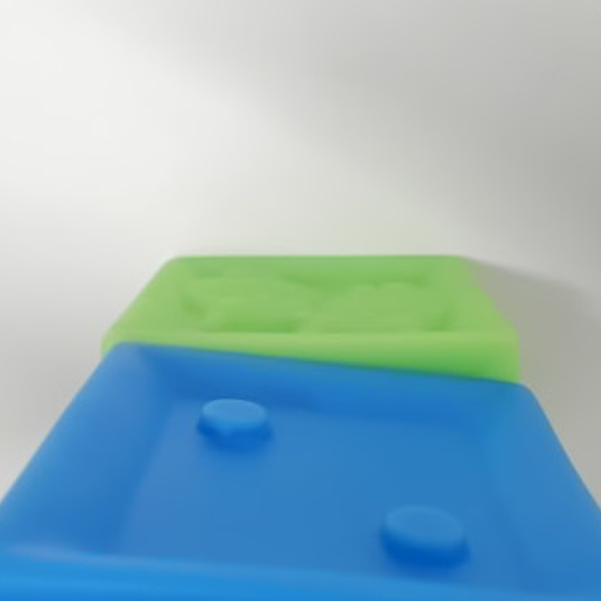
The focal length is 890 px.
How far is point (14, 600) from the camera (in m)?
0.069
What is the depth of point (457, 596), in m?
0.071
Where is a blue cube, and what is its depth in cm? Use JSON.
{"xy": [254, 563], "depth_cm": 7.2}
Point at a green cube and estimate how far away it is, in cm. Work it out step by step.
Location: (415, 312)
Edges: (139, 294), (505, 320)
Apparent span = √((505 - 139)² + (320 - 294)²) = 367 px
Actual span ≈ 5.4 cm
Depth = focal length × actual span / apparent span = 890 × 5.4 / 367 = 13.1 cm
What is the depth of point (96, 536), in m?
0.074
